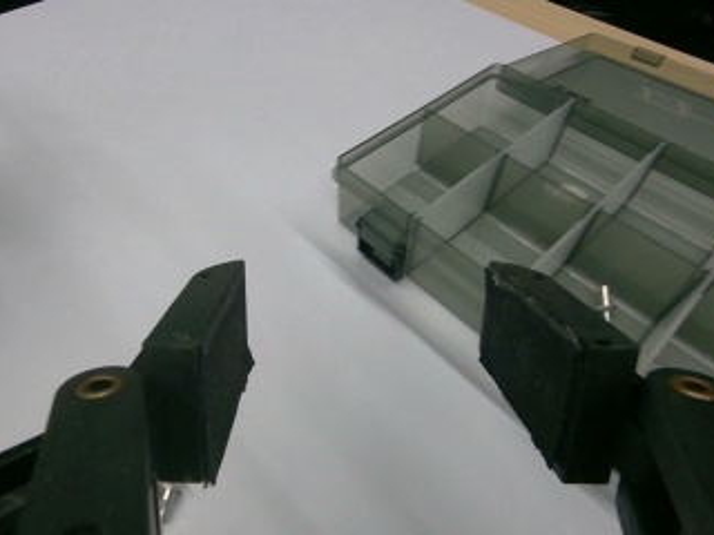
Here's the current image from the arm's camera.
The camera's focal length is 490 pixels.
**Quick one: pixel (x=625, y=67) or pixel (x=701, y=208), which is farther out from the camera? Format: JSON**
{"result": "pixel (x=625, y=67)"}

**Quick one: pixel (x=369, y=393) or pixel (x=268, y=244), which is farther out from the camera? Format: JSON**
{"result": "pixel (x=268, y=244)"}

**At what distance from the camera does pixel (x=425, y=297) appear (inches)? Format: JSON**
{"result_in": 9.0}

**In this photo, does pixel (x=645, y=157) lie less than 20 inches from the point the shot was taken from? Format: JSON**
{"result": true}

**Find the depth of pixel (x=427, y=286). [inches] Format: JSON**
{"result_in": 8.9}

